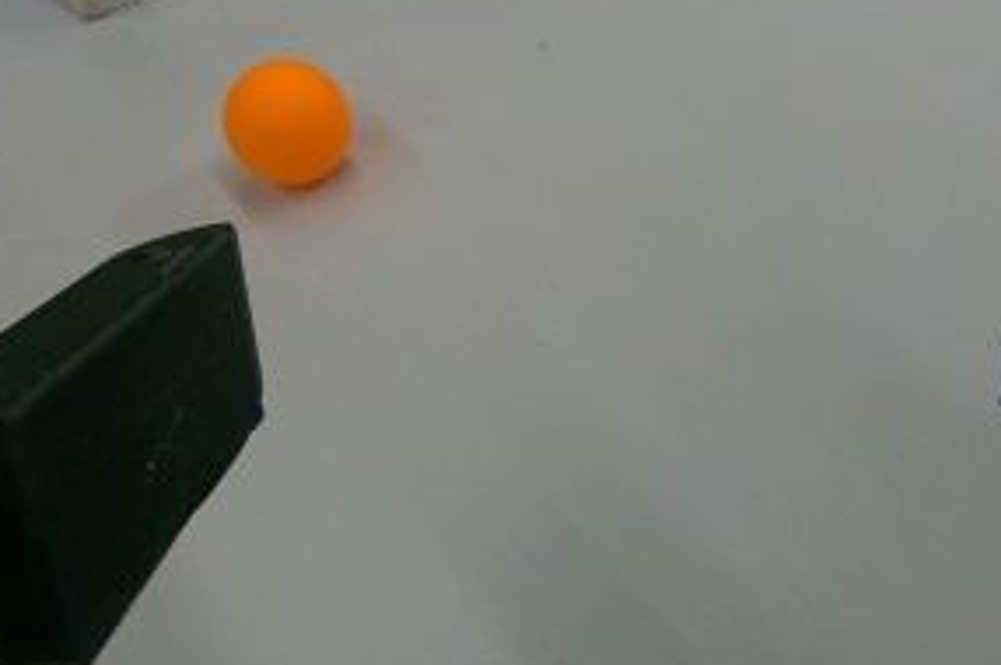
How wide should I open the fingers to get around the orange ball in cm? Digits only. 3.8
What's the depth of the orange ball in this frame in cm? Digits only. 23.5
